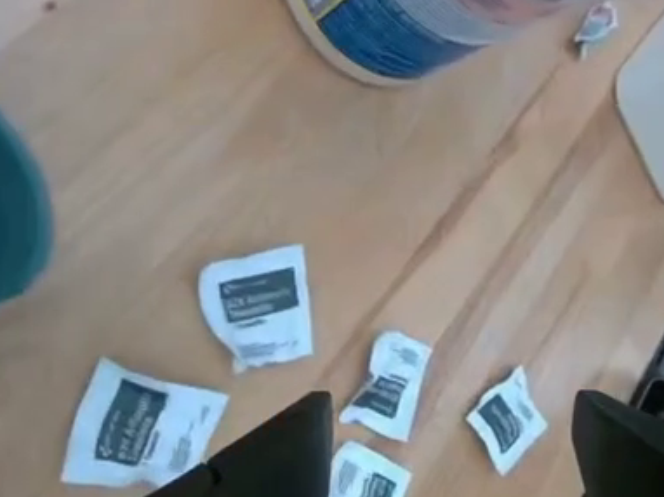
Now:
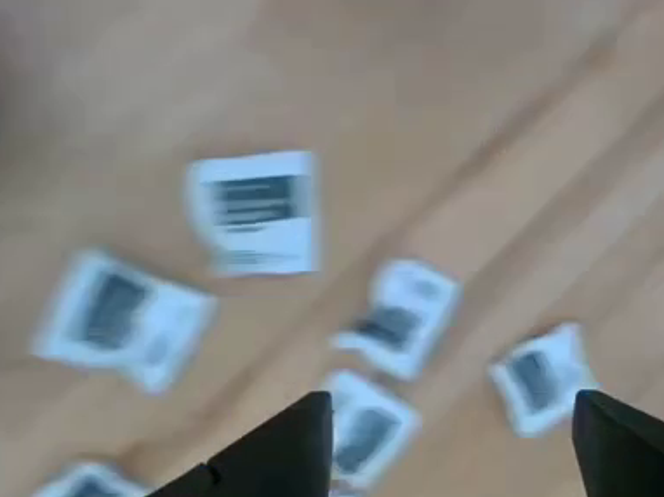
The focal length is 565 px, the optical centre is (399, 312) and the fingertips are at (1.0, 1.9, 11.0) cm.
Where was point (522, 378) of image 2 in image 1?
[490, 421]
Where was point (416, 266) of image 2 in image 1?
[396, 337]
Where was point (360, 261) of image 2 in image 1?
[351, 339]
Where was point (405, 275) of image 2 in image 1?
[388, 345]
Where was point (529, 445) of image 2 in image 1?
[503, 483]
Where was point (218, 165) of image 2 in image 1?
[225, 267]
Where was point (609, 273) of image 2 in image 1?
[538, 319]
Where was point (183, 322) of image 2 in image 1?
[202, 423]
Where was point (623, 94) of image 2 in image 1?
[527, 173]
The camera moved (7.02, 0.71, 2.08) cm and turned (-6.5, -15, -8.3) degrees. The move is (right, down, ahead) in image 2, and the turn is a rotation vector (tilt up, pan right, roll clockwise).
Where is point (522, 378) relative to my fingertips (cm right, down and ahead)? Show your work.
Match in image 1: (490, 421)
Lens distortion: small
Without the rotation = (490, 421) rotated by (6.5, 15, 8.3) degrees = (635, 385)
Shift in x = 635 - 522 = 113 px
Pixels from centre = 635 - 399 = 236 px
Depth = (focal length * move right - pixels from centre * move ahead) / shift = (565 * 7.02 - 236 * 2.08) / 113 = (3966.3 - 490.88) / 113 = 3475.42 / 113 = 30.8 cm
Right of the camera = (x - centre x) * depth / focal length = (522 - 399) * 30.8 / 565 = 6.7 cm
Down from the camera = (y - centre y) * depth / focal length = (378 - 312) * 30.8 / 565 = 3.6 cm
Offset = (right, down, depth) - fingertips = (6.7, 3.6, 30.8) - (1.0, 1.9, 11.0) = (5.7, 1.7, 19.8) cm
If I closed now, would that point be between the fingertips? no
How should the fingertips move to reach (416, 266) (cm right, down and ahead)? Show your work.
Match in image 1: (396, 337)
Lens distortion: small
Without the rotation = (396, 337) rotated by (6.5, 15, 8.3) degrees = (548, 283)
Shift in x = 548 - 416 = 132 px
Pixels from centre = 548 - 399 = 149 px
Depth = (focal length * move right - pixels from centre * move ahead) / shift = (565 * 7.02 - 149 * 2.08) / 132 = (3966.3 - 309.92) / 132 = 3656.38 / 132 = 27.7 cm
Right of the camera = (x - centre x) * depth / focal length = (416 - 399) * 27.7 / 565 = 0.8 cm
Down from the camera = (y - centre y) * depth / focal length = (266 - 312) * 27.7 / 565 = -2.3 cm
Offset = (right, down, depth) - fingertips = (0.8, -2.3, 27.7) - (1.0, 1.9, 11.0) = (-0.2, -4.2, 16.7) cm
If I closed now, would that point be between the fingertips? no
